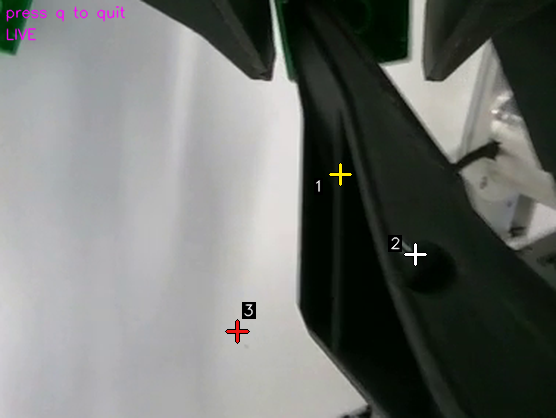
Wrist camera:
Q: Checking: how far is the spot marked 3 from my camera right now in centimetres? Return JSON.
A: {"value_cm": 39.5}
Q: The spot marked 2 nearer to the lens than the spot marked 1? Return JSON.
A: {"value": true}
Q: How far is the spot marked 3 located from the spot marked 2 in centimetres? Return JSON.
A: {"value_cm": 32.1}
